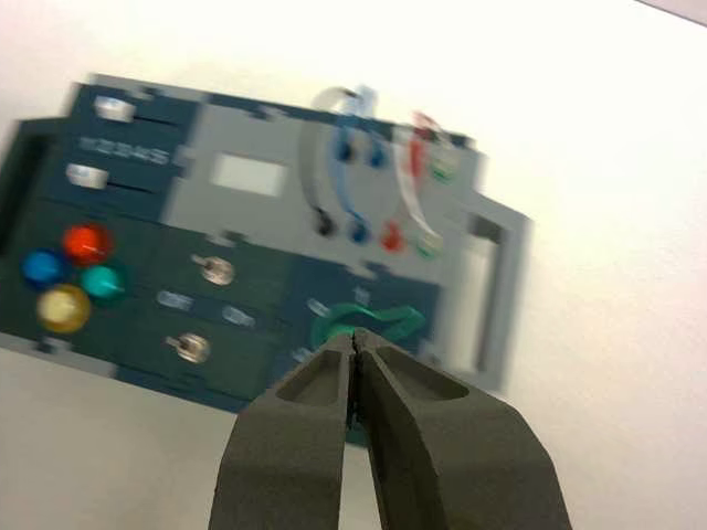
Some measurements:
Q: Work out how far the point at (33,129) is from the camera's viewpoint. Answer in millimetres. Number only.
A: 351
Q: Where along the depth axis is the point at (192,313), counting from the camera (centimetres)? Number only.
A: 31.0
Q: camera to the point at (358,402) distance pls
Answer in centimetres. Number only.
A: 12.7
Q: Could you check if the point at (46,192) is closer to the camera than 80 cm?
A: yes
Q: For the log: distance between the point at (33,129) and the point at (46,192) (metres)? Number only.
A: 0.058
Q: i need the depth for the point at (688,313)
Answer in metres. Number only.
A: 0.384
